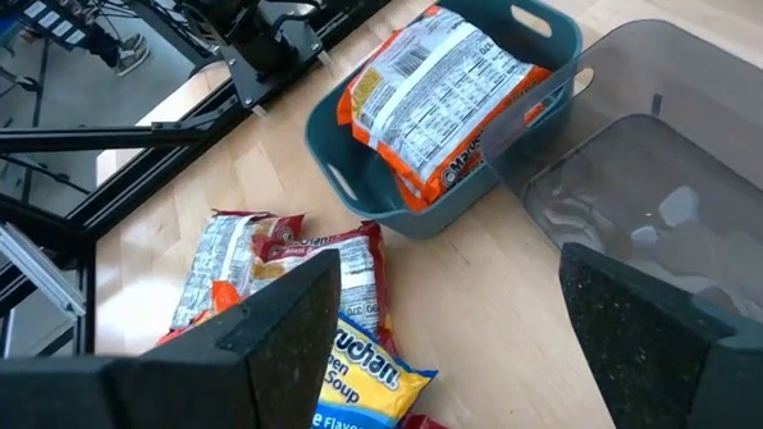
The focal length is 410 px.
How far must the end effector move forward until its tips are level with the grey tray at (x=677, y=187), in mm? Return JSON.
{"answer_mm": 172}
Determine if the end effector, advanced 100 mm along its pointing direction, would still be short of the orange packet at (x=441, y=90). Return JSON.
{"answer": true}
Where is the grey tray at (x=677, y=187) left-right relative to the gripper fingers, and how far, in mm? Return JSON. Count right as positive.
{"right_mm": 173}
